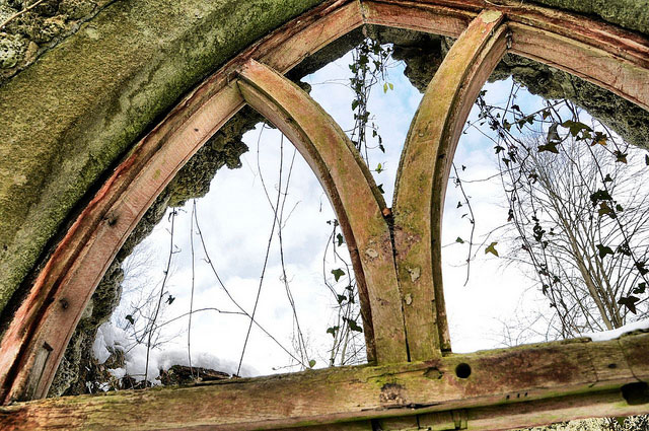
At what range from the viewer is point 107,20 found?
53.7 inches

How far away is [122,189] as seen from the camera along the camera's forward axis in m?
1.32

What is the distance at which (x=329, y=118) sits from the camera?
1.33m

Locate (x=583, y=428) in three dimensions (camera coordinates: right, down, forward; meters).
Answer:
(1.62, 1.33, 3.16)

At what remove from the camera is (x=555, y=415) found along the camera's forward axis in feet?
3.06

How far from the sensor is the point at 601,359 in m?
0.90

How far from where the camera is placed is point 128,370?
2189 millimetres

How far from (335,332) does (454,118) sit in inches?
34.9

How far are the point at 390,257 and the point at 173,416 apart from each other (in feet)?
1.77

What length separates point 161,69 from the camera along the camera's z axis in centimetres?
139

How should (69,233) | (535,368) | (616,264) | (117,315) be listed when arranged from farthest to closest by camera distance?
1. (117,315)
2. (616,264)
3. (69,233)
4. (535,368)

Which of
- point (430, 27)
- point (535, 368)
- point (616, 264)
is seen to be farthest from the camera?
point (616, 264)

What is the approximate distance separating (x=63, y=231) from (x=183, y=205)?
667 millimetres

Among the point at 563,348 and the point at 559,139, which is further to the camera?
the point at 559,139

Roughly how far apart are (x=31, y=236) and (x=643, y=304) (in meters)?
4.62

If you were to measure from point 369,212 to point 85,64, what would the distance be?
2.77 feet

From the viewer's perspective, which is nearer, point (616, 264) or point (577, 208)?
point (616, 264)

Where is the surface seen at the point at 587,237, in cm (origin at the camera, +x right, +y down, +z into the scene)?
(183, 16, 351)

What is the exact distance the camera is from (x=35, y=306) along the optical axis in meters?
1.17

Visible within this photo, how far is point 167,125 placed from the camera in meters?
1.40

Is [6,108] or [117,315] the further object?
[117,315]

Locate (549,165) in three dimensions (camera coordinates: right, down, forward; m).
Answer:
(2.00, -0.44, 4.50)

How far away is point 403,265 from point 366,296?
0.10 m
